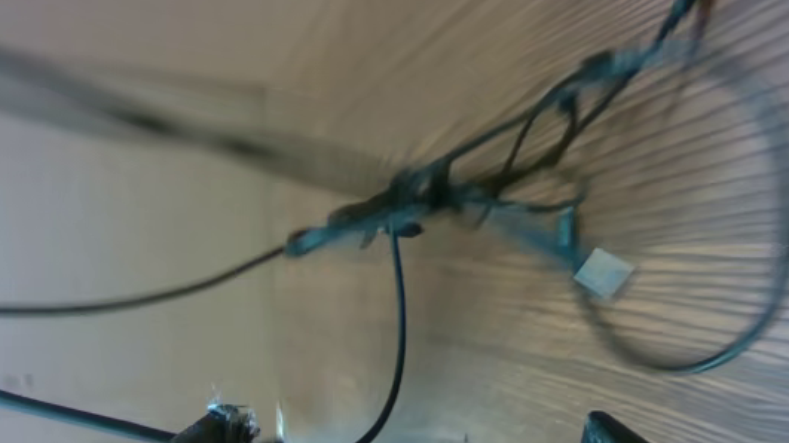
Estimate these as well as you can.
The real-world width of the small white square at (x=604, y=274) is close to 2.6 cm.
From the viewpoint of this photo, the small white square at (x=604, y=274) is 29.4 cm away.
